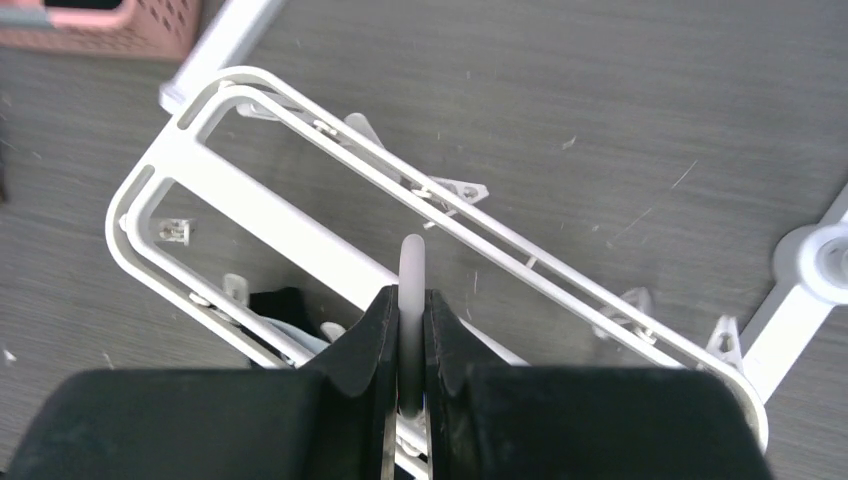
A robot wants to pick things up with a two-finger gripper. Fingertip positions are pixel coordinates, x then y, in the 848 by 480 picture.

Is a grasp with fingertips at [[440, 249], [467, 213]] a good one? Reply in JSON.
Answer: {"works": true}

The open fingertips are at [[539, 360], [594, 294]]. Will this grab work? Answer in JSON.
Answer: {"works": false, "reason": "off_balance"}

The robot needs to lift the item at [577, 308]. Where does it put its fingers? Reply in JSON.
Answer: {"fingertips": [[497, 204], [501, 316]]}

